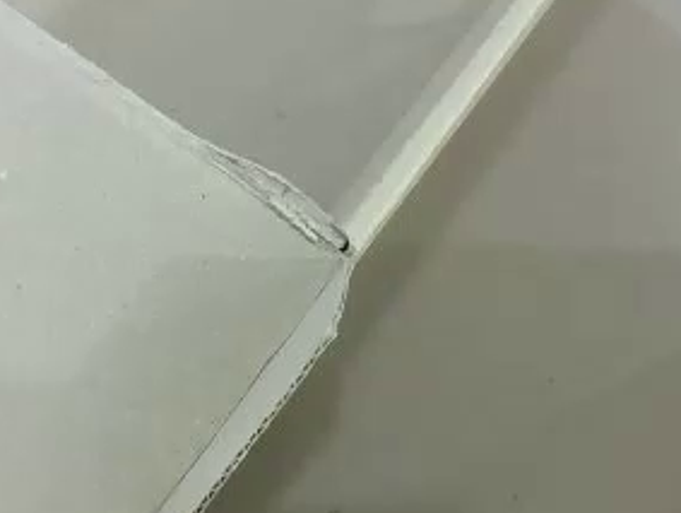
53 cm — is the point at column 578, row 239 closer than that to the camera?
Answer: yes
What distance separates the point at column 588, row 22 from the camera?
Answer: 28.9 cm
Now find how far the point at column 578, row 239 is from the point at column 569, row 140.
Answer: 3.3 cm
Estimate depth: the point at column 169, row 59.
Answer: 27.0 cm
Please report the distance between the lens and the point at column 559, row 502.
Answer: 25.0 cm
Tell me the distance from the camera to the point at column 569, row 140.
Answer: 28.0 cm
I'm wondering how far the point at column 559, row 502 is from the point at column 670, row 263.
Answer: 8.5 cm
